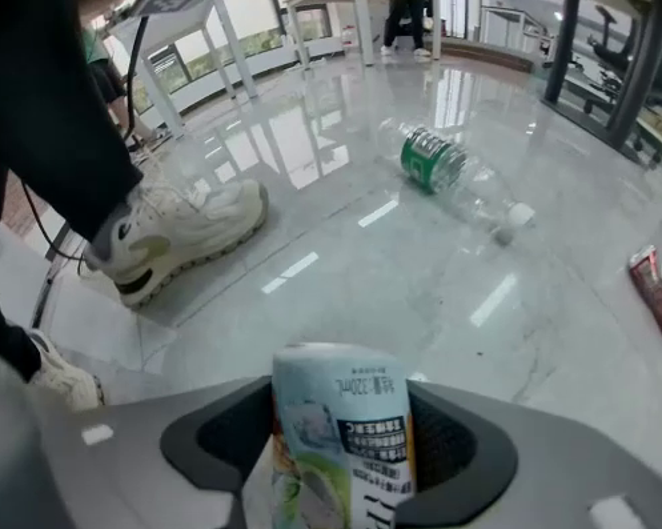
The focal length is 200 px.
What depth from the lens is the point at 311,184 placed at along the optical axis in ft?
1.007

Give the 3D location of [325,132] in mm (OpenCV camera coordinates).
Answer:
(-13, -305, 423)

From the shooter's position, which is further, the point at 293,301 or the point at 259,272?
the point at 259,272

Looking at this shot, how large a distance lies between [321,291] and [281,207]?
0.519 ft

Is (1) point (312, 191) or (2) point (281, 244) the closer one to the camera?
(2) point (281, 244)

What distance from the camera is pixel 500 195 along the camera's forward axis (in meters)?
0.217

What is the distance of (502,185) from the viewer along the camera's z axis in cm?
22.6

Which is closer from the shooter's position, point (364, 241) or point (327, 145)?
point (364, 241)

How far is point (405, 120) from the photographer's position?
393mm

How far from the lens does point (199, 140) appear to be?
736mm

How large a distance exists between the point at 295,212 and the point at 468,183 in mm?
248

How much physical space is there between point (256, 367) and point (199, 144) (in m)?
0.929

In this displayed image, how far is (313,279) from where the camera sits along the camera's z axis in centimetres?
21.0

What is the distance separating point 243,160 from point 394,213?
410 mm

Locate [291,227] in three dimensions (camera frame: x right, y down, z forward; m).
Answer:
(-0.053, -0.050, 0.262)

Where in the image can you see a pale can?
[338, 473]

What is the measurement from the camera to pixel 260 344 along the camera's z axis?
18.4cm

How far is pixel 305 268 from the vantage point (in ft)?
0.720
